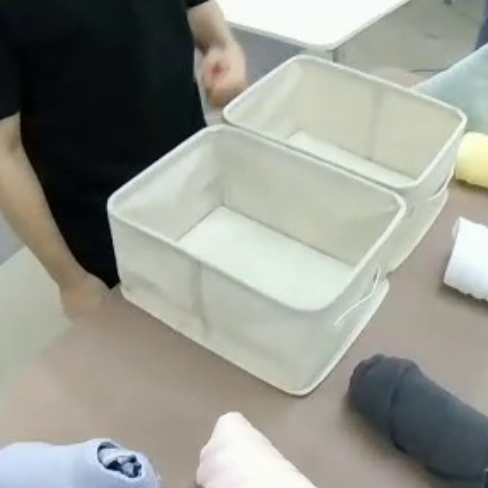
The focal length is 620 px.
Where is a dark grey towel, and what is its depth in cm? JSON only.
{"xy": [427, 424], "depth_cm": 58.0}
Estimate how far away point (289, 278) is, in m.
0.778
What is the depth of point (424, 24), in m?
3.405
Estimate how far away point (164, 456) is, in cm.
62.5
